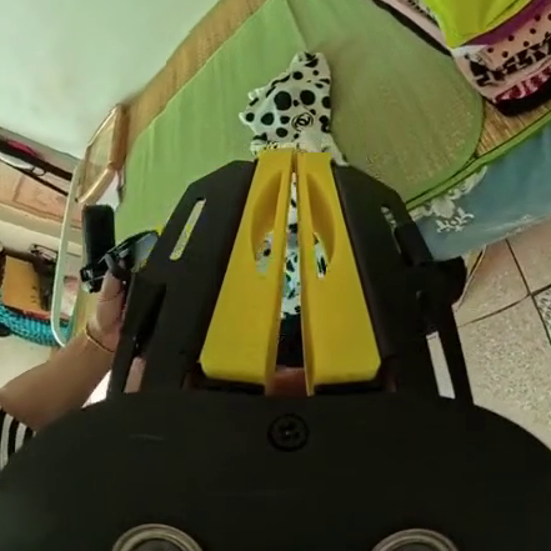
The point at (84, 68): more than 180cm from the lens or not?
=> no
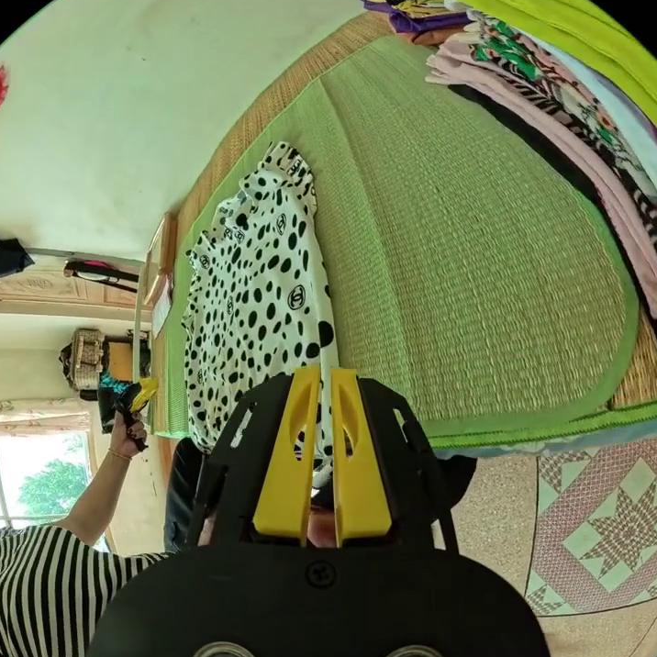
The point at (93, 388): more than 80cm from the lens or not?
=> yes
